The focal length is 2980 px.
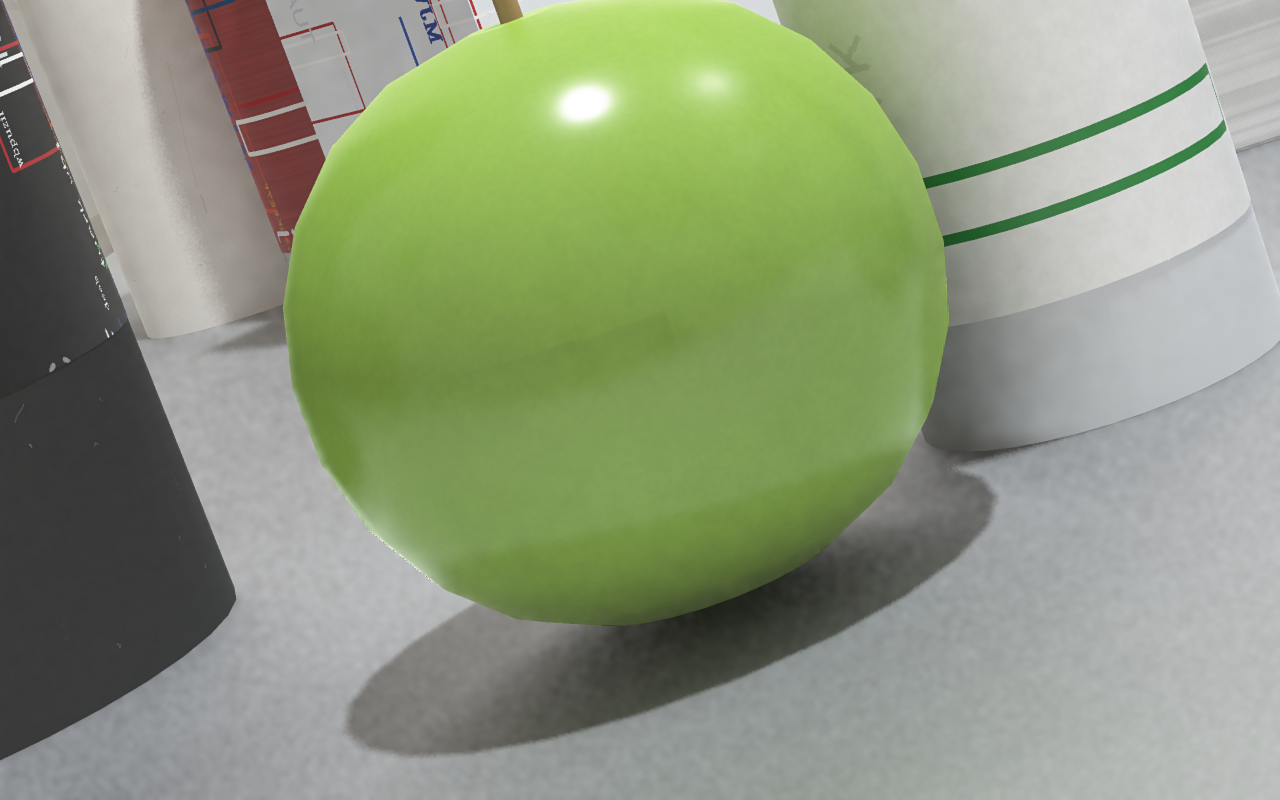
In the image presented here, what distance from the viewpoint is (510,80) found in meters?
0.290

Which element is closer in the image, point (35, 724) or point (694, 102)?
point (694, 102)

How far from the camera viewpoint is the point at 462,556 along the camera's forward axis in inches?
11.65

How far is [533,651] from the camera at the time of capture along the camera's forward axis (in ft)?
1.051

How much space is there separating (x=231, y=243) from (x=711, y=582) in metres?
0.402

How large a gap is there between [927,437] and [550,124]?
8.1 cm

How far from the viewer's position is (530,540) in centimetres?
29.0

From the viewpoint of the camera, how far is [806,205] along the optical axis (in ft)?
0.938

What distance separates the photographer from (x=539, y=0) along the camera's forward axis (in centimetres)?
52.1

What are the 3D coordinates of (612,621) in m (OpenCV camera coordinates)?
(-0.003, 0.023, 0.305)

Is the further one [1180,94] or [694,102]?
[1180,94]

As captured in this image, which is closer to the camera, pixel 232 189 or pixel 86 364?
pixel 86 364

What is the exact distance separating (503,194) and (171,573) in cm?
11.4

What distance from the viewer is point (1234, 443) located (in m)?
0.303

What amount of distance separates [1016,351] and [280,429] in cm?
21.7

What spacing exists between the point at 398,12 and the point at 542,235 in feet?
0.846

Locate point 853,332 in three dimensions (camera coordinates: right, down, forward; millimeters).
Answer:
(21, -7, 288)

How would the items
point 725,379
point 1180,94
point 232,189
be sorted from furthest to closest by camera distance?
point 232,189 → point 1180,94 → point 725,379

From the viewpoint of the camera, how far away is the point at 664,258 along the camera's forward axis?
280 mm

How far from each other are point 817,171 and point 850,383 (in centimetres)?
2.1

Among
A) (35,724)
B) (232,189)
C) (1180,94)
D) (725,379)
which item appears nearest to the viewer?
(725,379)

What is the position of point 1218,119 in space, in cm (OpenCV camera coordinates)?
(6.5, -3.2, 33.4)

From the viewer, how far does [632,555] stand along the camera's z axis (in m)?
0.290
